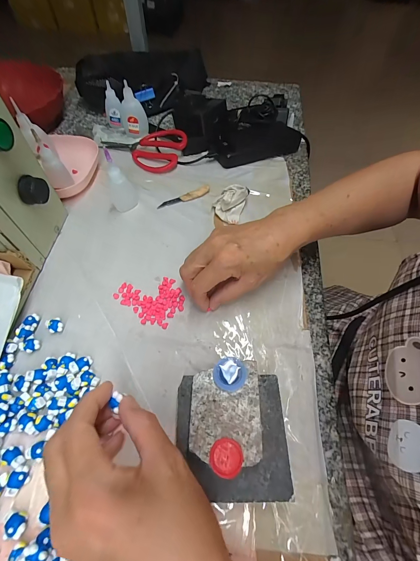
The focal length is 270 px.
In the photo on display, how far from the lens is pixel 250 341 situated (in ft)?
0.989

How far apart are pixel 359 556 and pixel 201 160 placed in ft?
1.775

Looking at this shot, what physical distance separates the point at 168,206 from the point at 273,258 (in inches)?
7.98

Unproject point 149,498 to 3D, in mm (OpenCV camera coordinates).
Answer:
(-32, 116, 143)

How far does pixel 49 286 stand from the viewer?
334mm

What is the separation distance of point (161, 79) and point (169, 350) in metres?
0.644

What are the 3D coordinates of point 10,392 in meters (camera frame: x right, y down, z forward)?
(-0.196, 0.110, 0.263)

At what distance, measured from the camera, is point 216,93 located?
636 millimetres

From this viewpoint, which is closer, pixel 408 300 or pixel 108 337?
pixel 408 300

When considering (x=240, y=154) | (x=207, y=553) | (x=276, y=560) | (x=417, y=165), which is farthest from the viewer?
(x=240, y=154)

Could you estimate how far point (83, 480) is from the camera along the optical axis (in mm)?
138

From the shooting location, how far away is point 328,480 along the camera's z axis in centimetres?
24.0

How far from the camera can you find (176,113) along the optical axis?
487 mm

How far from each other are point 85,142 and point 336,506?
1.906ft

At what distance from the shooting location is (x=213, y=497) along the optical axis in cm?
21.6

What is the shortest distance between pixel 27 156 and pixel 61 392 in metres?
0.265

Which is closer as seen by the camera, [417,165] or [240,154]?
[417,165]

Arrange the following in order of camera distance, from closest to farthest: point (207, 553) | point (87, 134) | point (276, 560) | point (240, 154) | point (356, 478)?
point (207, 553), point (276, 560), point (356, 478), point (240, 154), point (87, 134)

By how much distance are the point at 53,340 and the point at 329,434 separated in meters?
0.305

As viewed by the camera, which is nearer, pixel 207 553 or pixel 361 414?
pixel 207 553

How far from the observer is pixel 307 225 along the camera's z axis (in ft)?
0.940

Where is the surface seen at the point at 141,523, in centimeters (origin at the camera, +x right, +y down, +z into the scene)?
(-3.5, 12.3, 13.6)

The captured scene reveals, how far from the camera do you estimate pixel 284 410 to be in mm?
266
